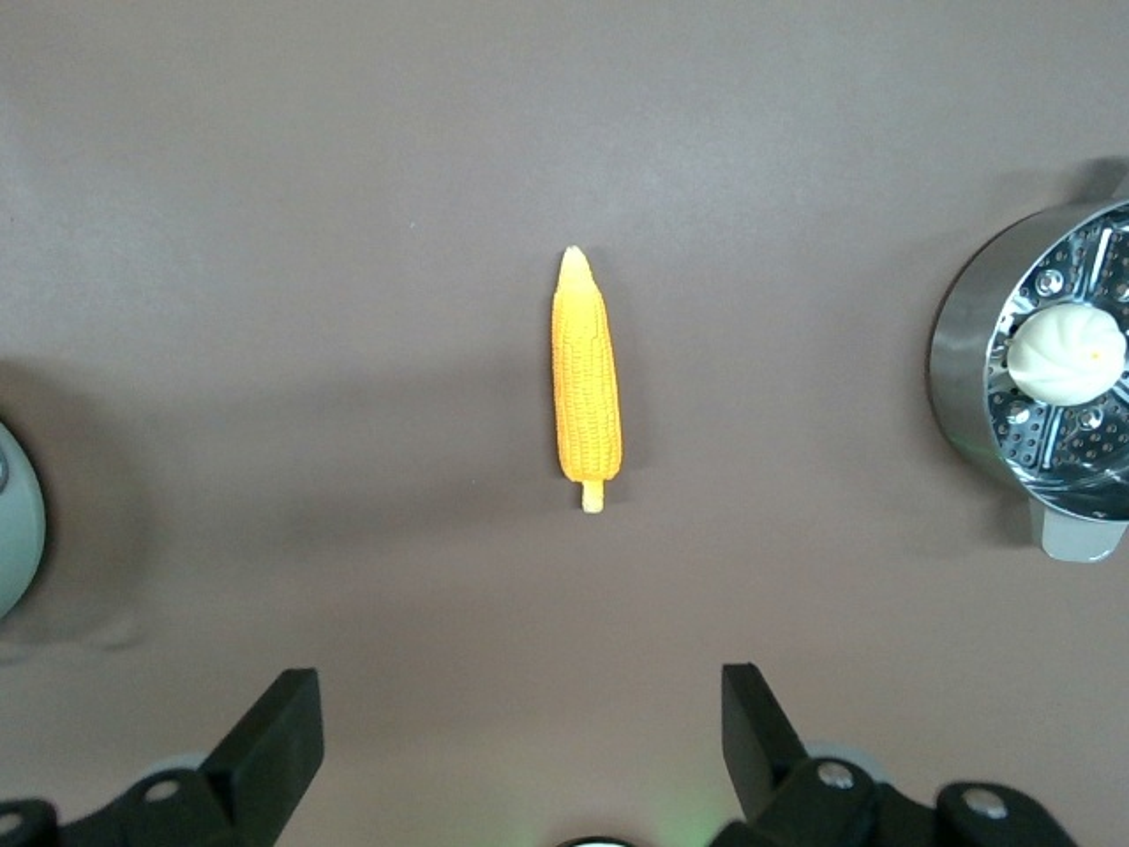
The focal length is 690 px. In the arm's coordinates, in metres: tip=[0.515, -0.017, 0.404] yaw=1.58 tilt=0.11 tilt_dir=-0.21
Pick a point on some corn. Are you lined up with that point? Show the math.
Corn: pixel (586, 396)
Spot straight below the gripper: (561, 397)
Error right in the picture ~ 0.019 m
Error up in the picture ~ 0.002 m
Picture right, in the arm's axes = (cos(yaw), sin(yaw)) = (cos(1.58), sin(1.58)) = (-0.009, 1.000)
Picture up, in the arm's axes = (-sin(yaw), cos(yaw)) = (-1.000, -0.009)
Move = error right * picture right + error up * picture up = 0.019 * (-0.009, 1.000) + 0.002 * (-1.000, -0.009) = (-0.002, 0.019) m
New position = tip + move = (0.515, -0.017) + (-0.002, 0.019) = (0.513, 0.002) m
Distance to move = sqrt((-0.002)**2 + 0.019**2) = 0.019 m
Lined up (within 0.02 m)? 0.019 < 0.02, so yes
